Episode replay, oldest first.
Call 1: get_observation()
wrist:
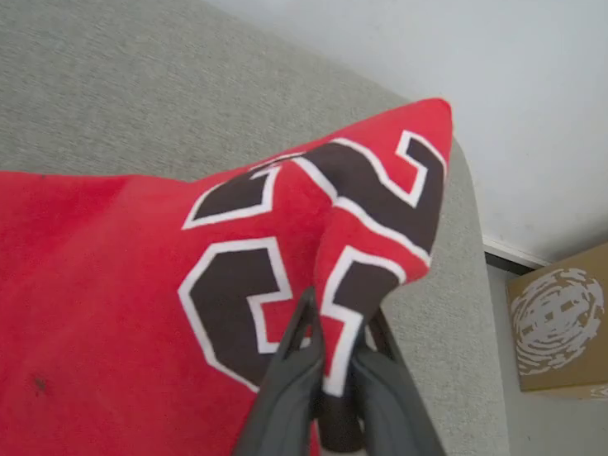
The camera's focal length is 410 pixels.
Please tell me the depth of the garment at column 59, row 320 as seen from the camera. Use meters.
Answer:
0.178 m
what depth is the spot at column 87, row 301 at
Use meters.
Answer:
0.182 m
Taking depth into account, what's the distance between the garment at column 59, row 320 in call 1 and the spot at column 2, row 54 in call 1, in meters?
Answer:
0.162 m
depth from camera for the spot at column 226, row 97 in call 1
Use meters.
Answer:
0.296 m
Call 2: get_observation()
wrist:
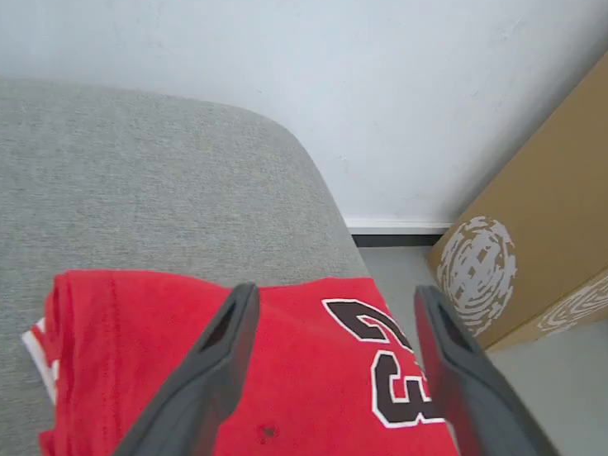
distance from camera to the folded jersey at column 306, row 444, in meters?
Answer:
0.180 m
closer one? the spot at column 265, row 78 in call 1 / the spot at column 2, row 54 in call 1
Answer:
the spot at column 2, row 54 in call 1
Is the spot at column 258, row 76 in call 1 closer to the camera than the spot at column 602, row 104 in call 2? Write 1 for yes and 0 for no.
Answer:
1
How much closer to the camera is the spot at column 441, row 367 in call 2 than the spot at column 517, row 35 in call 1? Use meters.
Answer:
0.369 m
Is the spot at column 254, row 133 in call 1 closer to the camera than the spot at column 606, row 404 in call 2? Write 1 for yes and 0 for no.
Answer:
1
